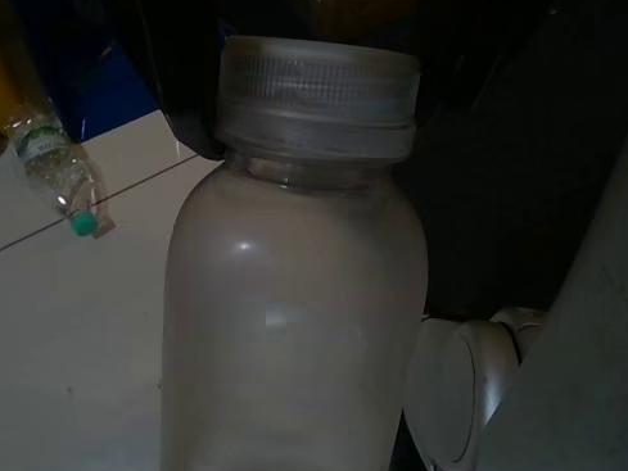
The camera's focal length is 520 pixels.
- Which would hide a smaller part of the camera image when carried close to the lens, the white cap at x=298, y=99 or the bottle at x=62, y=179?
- the white cap
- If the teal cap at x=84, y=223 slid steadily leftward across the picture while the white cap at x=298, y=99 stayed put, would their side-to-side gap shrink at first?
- no
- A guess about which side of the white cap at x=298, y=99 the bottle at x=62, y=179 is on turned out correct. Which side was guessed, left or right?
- left
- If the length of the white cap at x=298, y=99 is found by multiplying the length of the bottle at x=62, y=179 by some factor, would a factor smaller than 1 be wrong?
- no
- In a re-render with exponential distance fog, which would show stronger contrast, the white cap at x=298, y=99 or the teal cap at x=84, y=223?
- the white cap
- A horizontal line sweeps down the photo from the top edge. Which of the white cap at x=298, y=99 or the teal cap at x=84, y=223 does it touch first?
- the white cap
